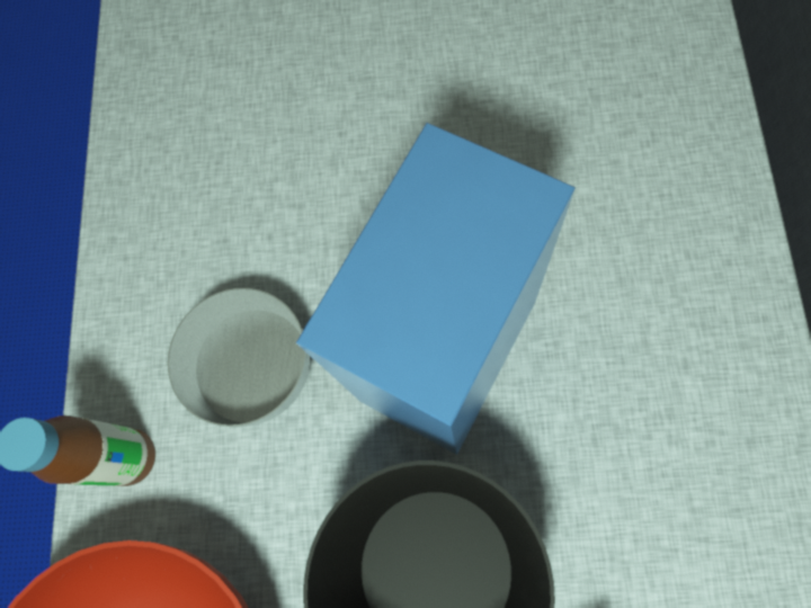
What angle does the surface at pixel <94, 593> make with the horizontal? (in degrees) 51
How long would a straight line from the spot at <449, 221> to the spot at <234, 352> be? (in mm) 260
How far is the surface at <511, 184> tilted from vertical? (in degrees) 90
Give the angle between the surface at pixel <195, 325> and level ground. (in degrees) 82
